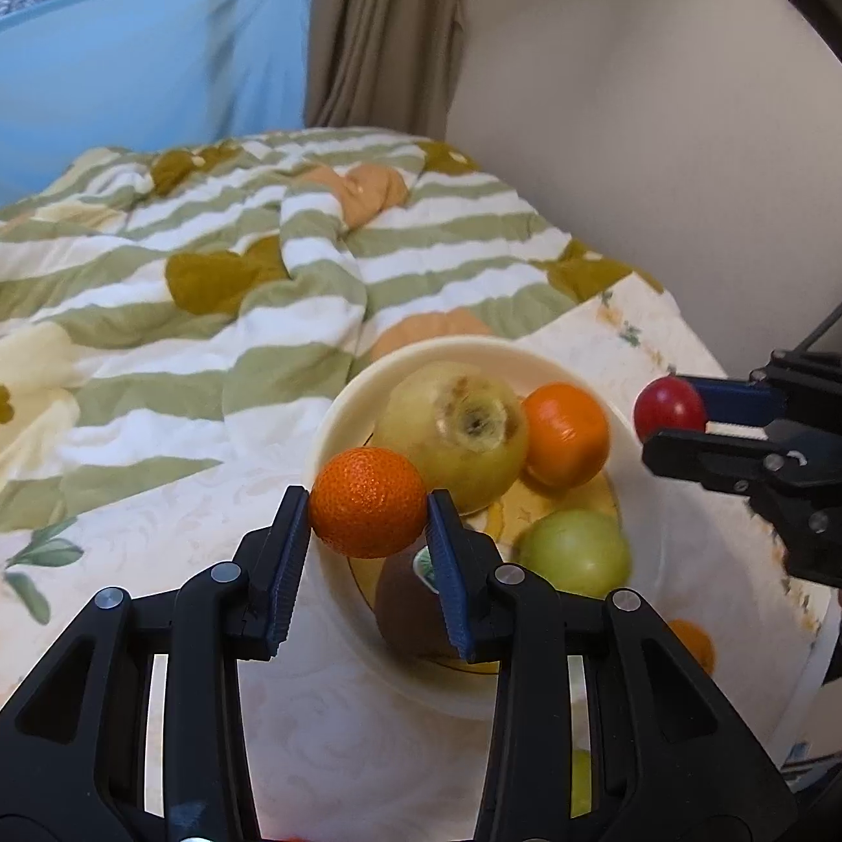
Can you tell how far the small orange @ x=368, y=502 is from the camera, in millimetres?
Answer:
104 millimetres or so.
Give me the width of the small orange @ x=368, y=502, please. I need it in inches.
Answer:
1.3 inches
